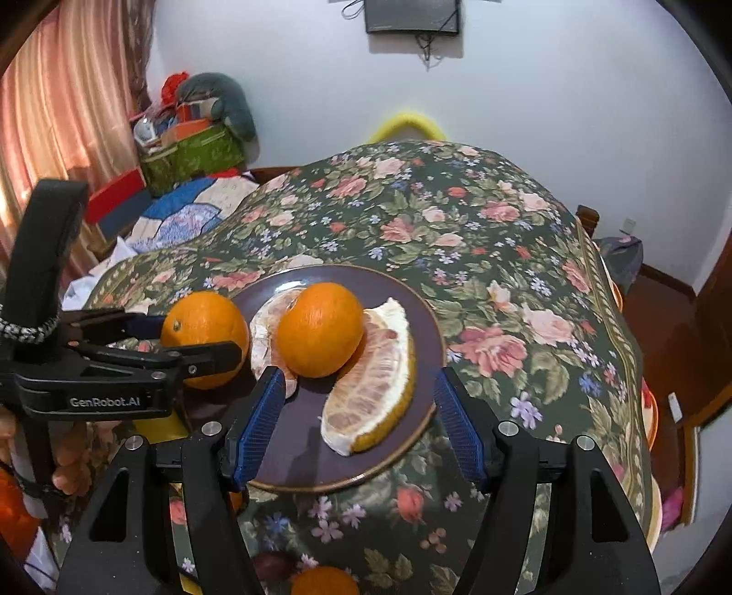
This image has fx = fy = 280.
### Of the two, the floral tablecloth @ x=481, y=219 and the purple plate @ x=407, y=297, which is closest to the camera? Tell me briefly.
Should be the purple plate.

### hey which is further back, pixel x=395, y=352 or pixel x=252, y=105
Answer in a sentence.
Pixel x=252, y=105 is farther.

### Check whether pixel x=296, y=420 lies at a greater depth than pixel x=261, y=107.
no

